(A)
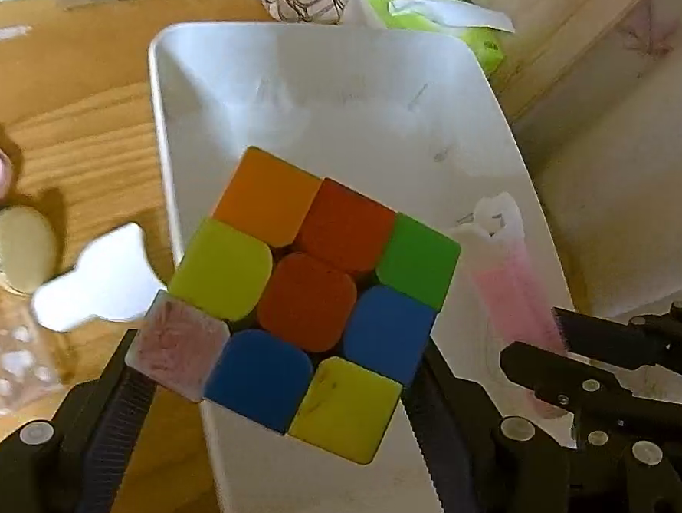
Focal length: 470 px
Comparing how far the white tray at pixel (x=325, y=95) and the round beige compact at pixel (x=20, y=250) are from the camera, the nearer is the round beige compact.
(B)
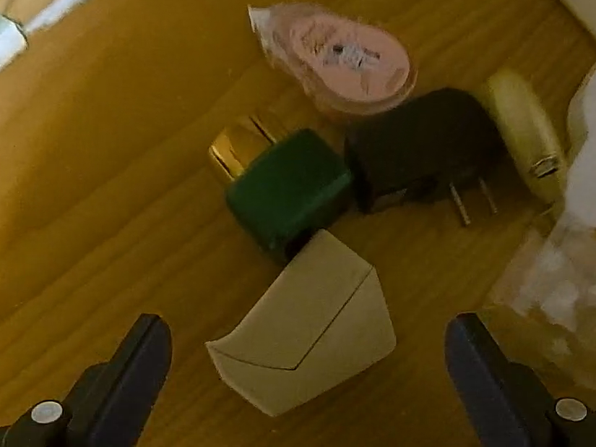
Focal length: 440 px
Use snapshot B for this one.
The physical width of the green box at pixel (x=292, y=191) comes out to 4cm.
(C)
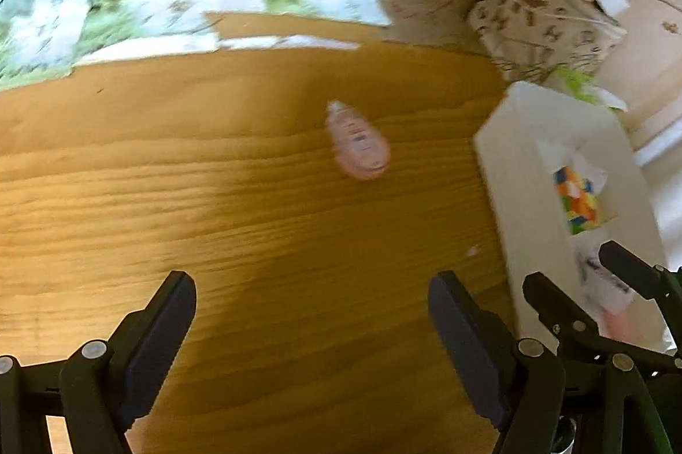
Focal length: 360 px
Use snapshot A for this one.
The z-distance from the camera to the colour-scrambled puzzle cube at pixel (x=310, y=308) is 9cm.
